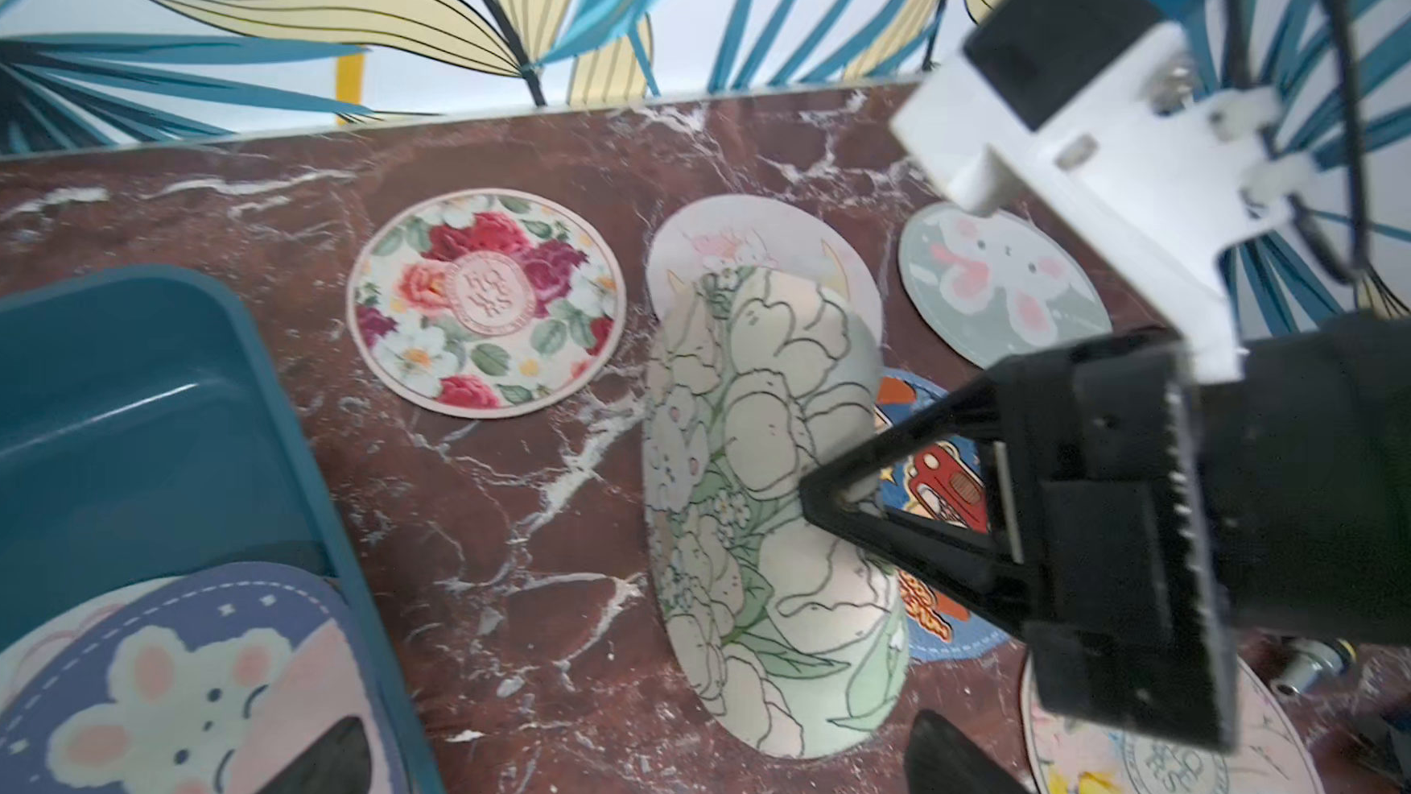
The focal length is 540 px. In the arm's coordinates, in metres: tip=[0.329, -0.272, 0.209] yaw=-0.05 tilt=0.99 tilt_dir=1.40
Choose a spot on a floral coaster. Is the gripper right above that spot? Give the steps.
Floral coaster: pixel (485, 283)
Where the gripper would land: (562, 743)
Offset right in the picture: about -0.070 m
Offset up in the picture: about 0.256 m
Picture right, in the arm's axes = (cos(yaw), sin(yaw)) = (cos(-0.05), sin(-0.05)) = (0.999, -0.050)
Picture up, in the arm's axes = (-sin(yaw), cos(yaw)) = (0.050, 0.999)
Move = offset right * picture right + offset up * picture up = -0.070 * (0.999, -0.050) + 0.256 * (0.050, 0.999) = (-0.057, 0.259) m
Goal = tip + move = (0.329, -0.272) + (-0.057, 0.259) = (0.272, -0.013) m
Length of the move = sqrt((-0.057)^2 + 0.259^2) = 0.265 m
Lined up (within 0.02 m)? 0.265 >= 0.02, so no
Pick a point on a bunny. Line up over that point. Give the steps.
Bunny: pixel (158, 740)
Where the gripper would land: (562, 743)
Offset right in the picture: about -0.168 m
Offset up in the picture: about 0.001 m
Picture right, in the arm's axes = (cos(yaw), sin(yaw)) = (cos(-0.05), sin(-0.05)) = (0.999, -0.050)
Picture up, in the arm's axes = (-sin(yaw), cos(yaw)) = (0.050, 0.999)
Move = offset right * picture right + offset up * picture up = -0.168 * (0.999, -0.050) + 0.001 * (0.050, 0.999) = (-0.168, 0.009) m
Goal = tip + move = (0.329, -0.272) + (-0.168, 0.009) = (0.161, -0.263) m
Length of the move = sqrt((-0.168)^2 + 0.009^2) = 0.168 m
Already lined up (within 0.02 m)? 0.168 >= 0.02, so no
